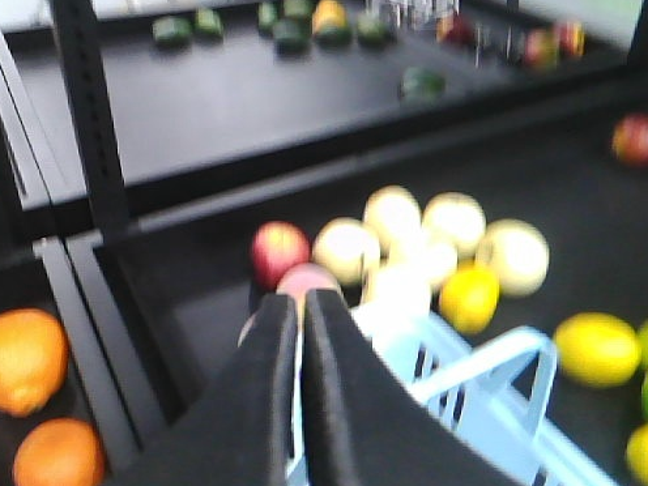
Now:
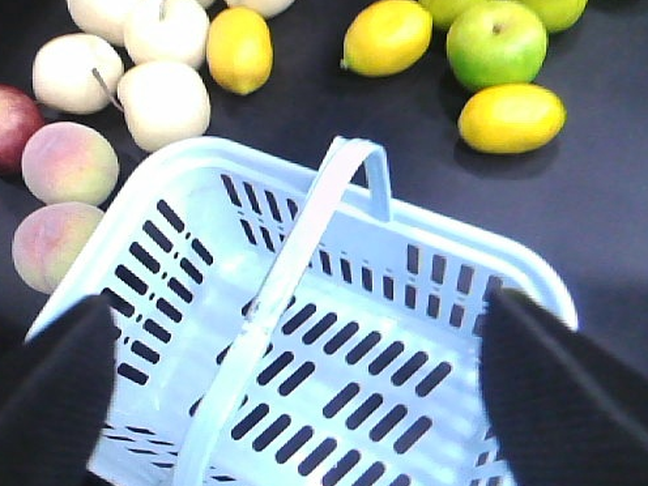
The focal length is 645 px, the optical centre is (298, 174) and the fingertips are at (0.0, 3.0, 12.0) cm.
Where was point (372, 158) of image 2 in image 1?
[544, 362]
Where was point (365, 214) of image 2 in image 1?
[514, 421]
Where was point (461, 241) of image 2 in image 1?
out of view
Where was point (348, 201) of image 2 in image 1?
[504, 403]
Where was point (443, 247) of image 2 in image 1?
[569, 484]
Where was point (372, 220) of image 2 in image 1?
[519, 429]
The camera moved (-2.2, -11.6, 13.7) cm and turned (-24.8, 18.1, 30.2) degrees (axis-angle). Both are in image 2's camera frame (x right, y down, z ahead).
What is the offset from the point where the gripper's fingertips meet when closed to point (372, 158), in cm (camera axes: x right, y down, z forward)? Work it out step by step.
Same point in image 1: (544, 362)
Lens distortion: small
Corrected for the turn = (544, 362) rotated by (24.8, -18.1, -30.2) degrees = (321, -4)
Parallax in y = -4 - 158 = -162 px
Pixels from centre = -4 - 174 = -178 px
Depth = (focal length · move down - pixels from centre · move ahead) / parallax = (645 · (-11.6) - (-178) · 13.7) / (-162) = (-7482 - (-2438.6)) / (-162) = -5043.4 / (-162) = 31.1 cm
Right of the camera = (x - centre x) · depth / focal length = (372 - 298) · 31.1 / 645 = 3.6 cm
Down from the camera = (y - centre y) · depth / focal length = (158 - 174) · 31.1 / 645 = -0.8 cm
Offset = (right, down, depth) - fingertips = (3.6, -0.8, 31.1) - (0.0, 3.0, 12.0) = (3.6, -3.8, 19.1) cm
Between the fingers? no
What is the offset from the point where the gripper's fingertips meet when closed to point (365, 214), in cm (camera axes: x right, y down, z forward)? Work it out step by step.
Same point in image 1: (514, 421)
Lens distortion: small
Corrected for the turn = (514, 421) rotated by (24.8, -18.1, -30.2) degrees = (320, 58)
Parallax in y = 58 - 214 = -156 px
Pixels from centre = 58 - 174 = -116 px
Depth = (focal length · move down - pixels from centre · move ahead) / parallax = (645 · (-11.6) - (-116) · 13.7) / (-156) = (-7482 - (-1589.2)) / (-156) = -5892.8 / (-156) = 37.8 cm
Right of the camera = (x - centre x) · depth / focal length = (365 - 298) · 37.8 / 645 = 3.9 cm
Down from the camera = (y - centre y) · depth / focal length = (214 - 174) · 37.8 / 645 = 2.3 cm
Offset = (right, down, depth) - fingertips = (3.9, 2.3, 37.8) - (0.0, 3.0, 12.0) = (3.9, -0.7, 25.8) cm
Between the fingers? no
